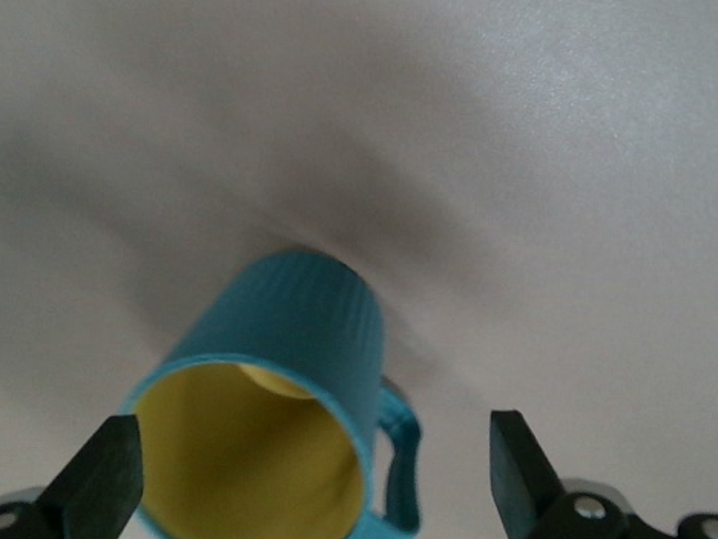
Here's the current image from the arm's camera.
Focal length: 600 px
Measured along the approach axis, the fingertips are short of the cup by 3.4 in.
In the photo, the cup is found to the left of the gripper.
